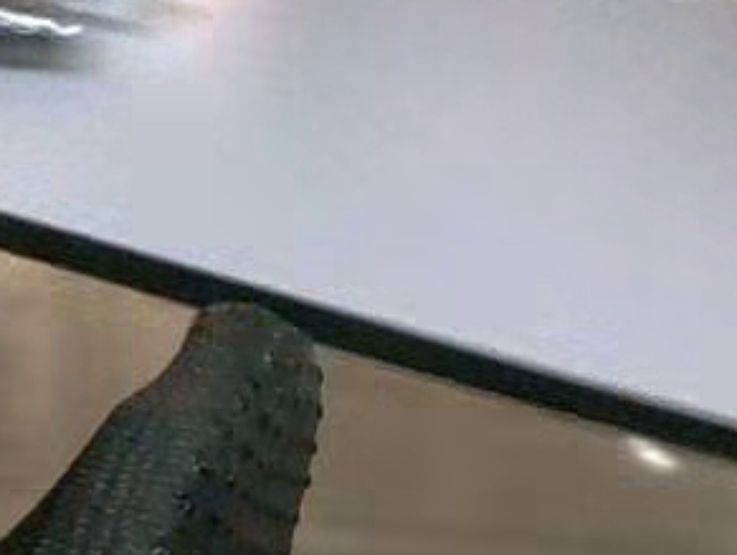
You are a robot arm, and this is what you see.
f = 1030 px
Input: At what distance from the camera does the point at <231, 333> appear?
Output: 9.7cm
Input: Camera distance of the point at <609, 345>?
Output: 33.5cm
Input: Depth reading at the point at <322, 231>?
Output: 39.0cm
